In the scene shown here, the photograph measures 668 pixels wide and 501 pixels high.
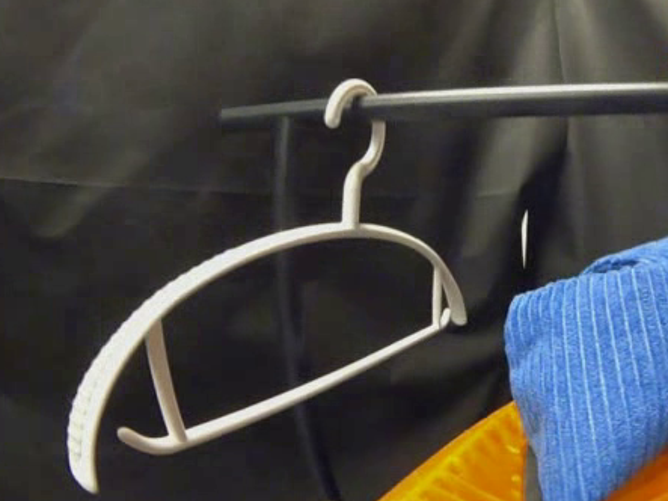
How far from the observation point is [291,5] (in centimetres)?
53.5

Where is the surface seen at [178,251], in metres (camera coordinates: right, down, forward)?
(-0.174, 0.008, 0.515)

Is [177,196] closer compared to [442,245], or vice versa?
[177,196]

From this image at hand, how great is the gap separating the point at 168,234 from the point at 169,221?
16 millimetres

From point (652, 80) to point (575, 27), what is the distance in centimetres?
21.1

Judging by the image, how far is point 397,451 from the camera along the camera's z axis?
0.660 metres

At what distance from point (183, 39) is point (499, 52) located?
1.729 feet

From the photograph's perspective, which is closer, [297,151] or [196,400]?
[297,151]

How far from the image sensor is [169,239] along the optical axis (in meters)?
0.508

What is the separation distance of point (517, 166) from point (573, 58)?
0.271m

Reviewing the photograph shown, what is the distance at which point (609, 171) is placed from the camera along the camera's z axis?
2.233ft

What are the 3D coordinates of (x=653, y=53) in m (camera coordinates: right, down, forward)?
(0.497, -0.365, 0.590)

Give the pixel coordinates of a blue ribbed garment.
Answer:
(649, 346)

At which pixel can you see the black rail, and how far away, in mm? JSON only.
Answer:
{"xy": [649, 101], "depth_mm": 176}

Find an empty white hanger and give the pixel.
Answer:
[260,331]

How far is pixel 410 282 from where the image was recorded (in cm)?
66.6

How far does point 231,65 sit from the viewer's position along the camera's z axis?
515mm

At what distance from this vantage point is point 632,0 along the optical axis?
61.0 cm

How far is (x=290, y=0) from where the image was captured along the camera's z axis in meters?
0.534

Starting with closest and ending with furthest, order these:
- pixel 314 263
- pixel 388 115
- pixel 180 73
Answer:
pixel 388 115, pixel 180 73, pixel 314 263
